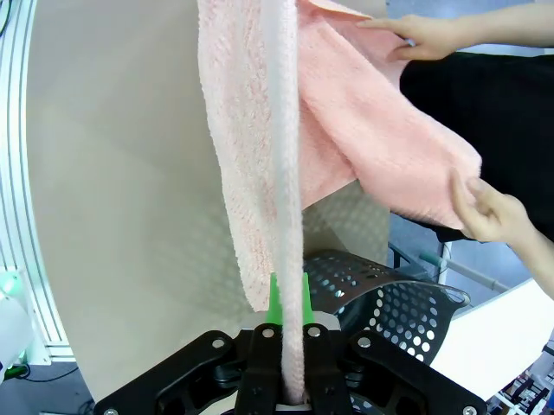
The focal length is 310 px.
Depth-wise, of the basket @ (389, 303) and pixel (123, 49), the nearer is pixel (123, 49).
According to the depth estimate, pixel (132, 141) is 16 inches from the camera.
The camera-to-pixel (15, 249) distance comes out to 19 inches.
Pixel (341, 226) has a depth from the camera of 21 inches.
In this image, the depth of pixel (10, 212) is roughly 18 inches.
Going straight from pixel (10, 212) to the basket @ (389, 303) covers 30 inches.
